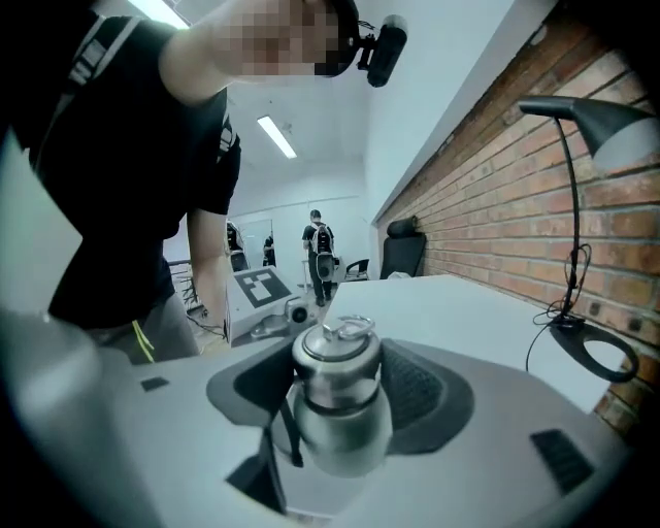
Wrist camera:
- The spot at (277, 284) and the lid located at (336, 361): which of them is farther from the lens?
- It's the spot at (277, 284).
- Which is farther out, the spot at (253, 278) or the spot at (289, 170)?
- The spot at (289, 170) is deeper.
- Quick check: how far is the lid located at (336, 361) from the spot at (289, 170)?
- I'd say 433cm.
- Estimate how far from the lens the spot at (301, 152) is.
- It's about 300cm away.
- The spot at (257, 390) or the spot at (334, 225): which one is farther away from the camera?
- The spot at (334, 225).
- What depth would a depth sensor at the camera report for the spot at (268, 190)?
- Somewhere near 358cm.
